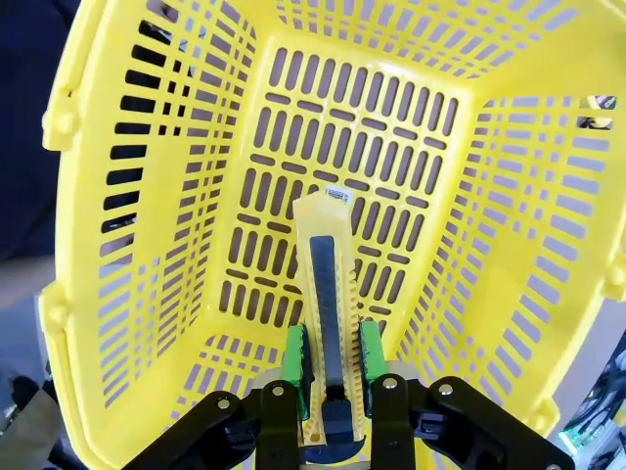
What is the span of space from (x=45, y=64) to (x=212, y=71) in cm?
18.8

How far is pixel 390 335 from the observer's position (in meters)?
0.330

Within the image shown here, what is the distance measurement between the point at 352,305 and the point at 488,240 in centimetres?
14.2

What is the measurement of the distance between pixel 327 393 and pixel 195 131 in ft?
0.561

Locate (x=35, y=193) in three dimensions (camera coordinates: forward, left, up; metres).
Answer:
(0.266, 0.265, 0.043)

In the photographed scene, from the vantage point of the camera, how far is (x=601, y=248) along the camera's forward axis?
0.128m

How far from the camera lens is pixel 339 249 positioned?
0.129 meters

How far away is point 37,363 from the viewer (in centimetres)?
143.5

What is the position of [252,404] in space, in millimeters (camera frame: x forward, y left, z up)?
(100, 18, -51)

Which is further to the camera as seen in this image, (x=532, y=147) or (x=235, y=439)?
(x=532, y=147)

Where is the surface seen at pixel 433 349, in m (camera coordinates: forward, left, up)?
(0.260, -0.096, -0.088)

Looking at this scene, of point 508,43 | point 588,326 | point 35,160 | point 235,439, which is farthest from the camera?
point 35,160

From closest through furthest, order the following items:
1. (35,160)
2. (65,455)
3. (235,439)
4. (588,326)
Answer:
1. (235,439)
2. (588,326)
3. (35,160)
4. (65,455)

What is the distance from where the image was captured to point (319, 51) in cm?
26.6

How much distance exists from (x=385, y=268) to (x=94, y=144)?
0.837ft

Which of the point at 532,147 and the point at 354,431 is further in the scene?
the point at 532,147

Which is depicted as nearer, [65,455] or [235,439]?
[235,439]

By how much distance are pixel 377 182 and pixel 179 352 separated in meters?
0.221

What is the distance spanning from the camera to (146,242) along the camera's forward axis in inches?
7.61

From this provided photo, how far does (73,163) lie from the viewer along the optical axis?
118mm

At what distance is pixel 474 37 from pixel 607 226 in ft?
0.452

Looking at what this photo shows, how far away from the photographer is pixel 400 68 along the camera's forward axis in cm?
26.5

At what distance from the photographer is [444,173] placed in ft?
0.950
